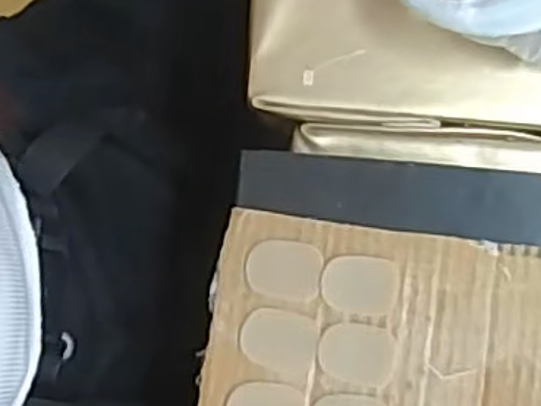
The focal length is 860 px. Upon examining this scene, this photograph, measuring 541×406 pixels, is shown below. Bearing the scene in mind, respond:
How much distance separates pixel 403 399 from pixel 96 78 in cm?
23.8

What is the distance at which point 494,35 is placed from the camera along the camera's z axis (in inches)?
15.15

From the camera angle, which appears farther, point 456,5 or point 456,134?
point 456,134

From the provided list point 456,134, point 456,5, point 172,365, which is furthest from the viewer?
point 172,365

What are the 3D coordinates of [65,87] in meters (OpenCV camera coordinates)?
(-0.109, -0.062, 0.463)

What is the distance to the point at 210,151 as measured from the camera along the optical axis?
1.792 ft

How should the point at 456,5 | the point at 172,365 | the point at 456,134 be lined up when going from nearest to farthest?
the point at 456,5
the point at 456,134
the point at 172,365

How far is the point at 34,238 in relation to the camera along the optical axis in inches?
15.81

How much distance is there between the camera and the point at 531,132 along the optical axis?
0.420 m

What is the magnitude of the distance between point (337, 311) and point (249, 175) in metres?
0.075

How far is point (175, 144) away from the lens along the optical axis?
0.524m

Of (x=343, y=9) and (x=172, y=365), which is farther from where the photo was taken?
(x=172, y=365)

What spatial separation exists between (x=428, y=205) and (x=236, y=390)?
4.71 inches

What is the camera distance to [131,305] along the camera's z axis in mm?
462

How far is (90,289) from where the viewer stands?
44.3cm

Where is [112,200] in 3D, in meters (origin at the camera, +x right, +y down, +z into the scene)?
(-0.084, -0.002, 0.469)

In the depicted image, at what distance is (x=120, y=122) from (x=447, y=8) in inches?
7.60

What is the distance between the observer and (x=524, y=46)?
0.393 meters

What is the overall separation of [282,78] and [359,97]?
0.040 metres

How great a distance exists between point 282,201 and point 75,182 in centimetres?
11.6

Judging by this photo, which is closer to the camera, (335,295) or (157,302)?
(335,295)

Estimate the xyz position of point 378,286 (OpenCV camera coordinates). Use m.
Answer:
(0.049, 0.037, 0.390)

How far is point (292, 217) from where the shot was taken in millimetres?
399
